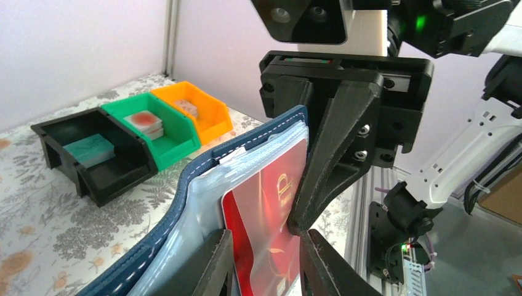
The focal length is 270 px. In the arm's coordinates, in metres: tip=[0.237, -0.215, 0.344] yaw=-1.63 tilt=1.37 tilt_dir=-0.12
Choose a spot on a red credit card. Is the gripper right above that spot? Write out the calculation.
Red credit card: at (258, 201)
Where the gripper would land: (255, 268)
Error right in the image ~ -0.006 m
Error up in the image ~ 0.014 m
Image right, in the arm's axes = (cos(yaw), sin(yaw)) = (cos(-1.63), sin(-1.63)) = (-0.059, -0.998)
Image up, in the arm's axes = (-sin(yaw), cos(yaw)) = (0.998, -0.059)
Move = error right * image right + error up * image up = -0.006 * (-0.059, -0.998) + 0.014 * (0.998, -0.059) = (0.014, 0.005) m
Target = tip + move = (0.237, -0.215) + (0.014, 0.005) = (0.251, -0.210) m
Distance to move = sqrt(0.014**2 + 0.005**2) = 0.015 m
Lined up (within 0.02 m)? 0.015 < 0.02, so yes
